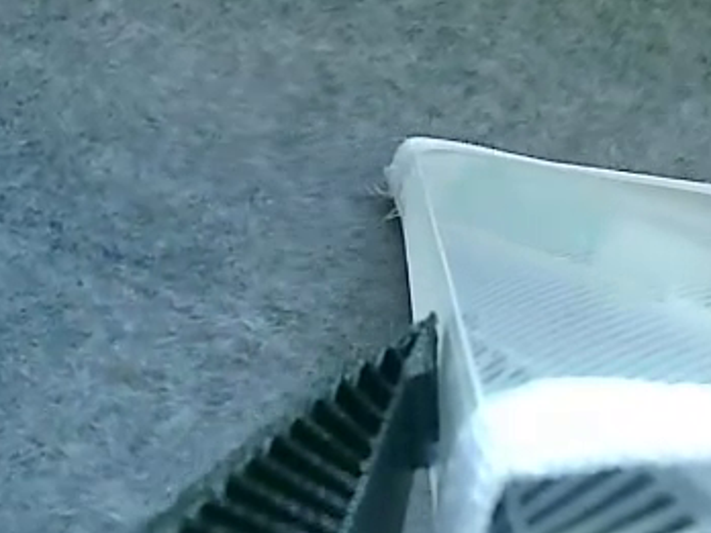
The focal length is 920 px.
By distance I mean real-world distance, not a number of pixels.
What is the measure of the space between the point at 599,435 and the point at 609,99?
0.262m

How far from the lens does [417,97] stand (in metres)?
0.328

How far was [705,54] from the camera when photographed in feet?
1.136

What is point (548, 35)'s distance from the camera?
34.5cm

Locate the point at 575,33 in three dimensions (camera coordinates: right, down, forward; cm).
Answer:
(8.4, -9.0, 34.6)

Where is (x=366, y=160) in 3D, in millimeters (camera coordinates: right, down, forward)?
(4, -36, 314)

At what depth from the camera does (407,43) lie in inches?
13.32

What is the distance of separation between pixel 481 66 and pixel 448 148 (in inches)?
1.71

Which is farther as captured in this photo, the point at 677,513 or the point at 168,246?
the point at 168,246

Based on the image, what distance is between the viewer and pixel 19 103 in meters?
0.315

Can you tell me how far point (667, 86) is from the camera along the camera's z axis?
33.8 cm

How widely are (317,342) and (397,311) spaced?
2.6 centimetres

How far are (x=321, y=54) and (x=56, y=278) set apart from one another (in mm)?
118

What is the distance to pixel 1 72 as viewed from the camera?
0.319m

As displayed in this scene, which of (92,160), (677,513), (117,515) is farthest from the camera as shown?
(92,160)

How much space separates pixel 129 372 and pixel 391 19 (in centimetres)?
15.9

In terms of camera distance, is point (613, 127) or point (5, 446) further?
point (613, 127)

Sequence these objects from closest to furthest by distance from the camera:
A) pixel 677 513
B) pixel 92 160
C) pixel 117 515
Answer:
pixel 677 513
pixel 117 515
pixel 92 160

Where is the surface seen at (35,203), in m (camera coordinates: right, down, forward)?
(-0.097, -0.020, 0.299)

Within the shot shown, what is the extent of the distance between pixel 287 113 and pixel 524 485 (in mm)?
241

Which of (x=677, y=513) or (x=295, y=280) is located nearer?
(x=677, y=513)

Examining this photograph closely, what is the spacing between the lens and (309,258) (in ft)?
0.972

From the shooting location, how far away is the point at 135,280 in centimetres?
28.9
